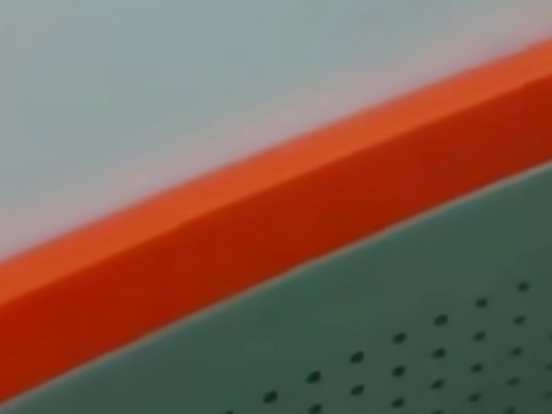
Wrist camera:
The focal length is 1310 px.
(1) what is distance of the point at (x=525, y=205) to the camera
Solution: 25.5 centimetres
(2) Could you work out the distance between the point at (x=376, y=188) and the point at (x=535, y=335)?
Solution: 7.1 centimetres
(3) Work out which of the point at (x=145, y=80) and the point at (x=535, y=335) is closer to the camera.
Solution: the point at (x=145, y=80)
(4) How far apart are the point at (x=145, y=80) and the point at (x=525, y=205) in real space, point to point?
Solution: 8.4 centimetres
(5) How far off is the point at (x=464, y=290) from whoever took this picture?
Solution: 26.1 centimetres
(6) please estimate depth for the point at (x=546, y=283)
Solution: 27.4 centimetres
